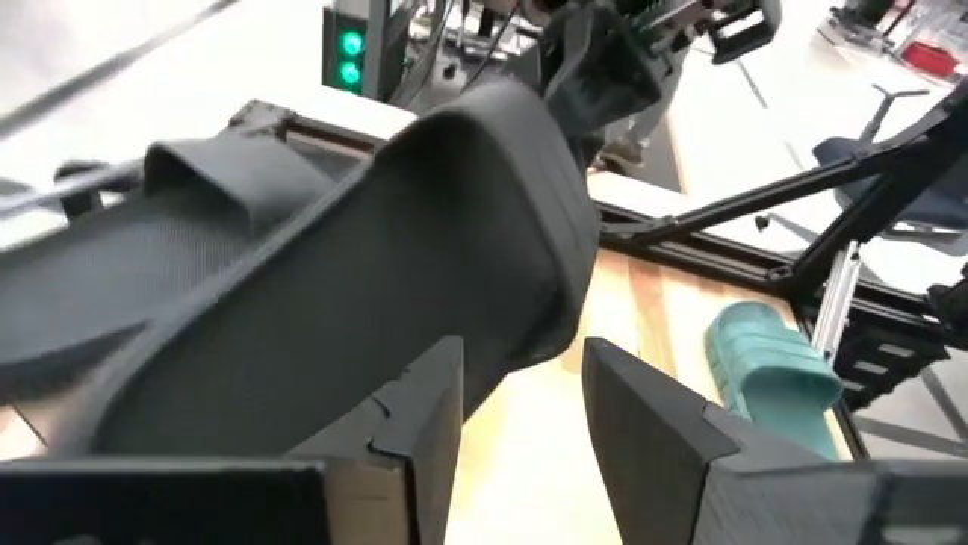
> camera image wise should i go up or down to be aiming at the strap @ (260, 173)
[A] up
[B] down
[A] up
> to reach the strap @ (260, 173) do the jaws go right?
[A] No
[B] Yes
[A] No
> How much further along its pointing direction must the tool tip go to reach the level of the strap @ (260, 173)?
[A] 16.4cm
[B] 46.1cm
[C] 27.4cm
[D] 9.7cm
[A] 16.4cm
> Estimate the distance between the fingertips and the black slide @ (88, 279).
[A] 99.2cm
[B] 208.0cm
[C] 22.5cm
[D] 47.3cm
[C] 22.5cm
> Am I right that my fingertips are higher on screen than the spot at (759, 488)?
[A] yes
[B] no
[A] yes
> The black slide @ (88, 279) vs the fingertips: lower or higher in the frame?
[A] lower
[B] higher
[B] higher
